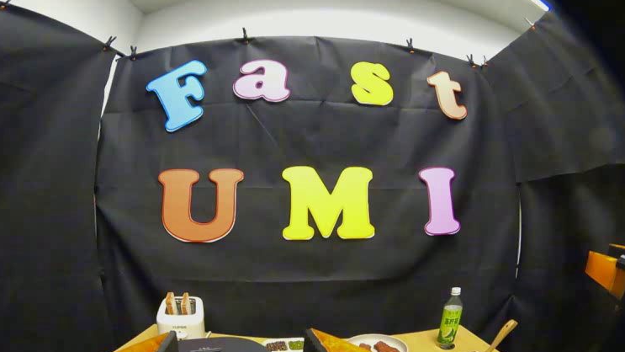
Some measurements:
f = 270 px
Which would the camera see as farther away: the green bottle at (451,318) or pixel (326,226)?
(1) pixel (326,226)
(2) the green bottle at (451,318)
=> (1) pixel (326,226)
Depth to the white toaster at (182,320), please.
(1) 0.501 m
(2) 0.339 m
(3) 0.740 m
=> (1) 0.501 m
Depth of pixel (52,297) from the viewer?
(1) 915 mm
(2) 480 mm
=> (2) 480 mm
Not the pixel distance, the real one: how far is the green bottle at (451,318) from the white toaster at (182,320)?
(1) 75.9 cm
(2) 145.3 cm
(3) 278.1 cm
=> (1) 75.9 cm
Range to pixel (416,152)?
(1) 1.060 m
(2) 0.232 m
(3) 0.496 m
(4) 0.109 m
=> (1) 1.060 m
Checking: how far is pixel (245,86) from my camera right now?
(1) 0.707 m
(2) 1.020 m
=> (2) 1.020 m
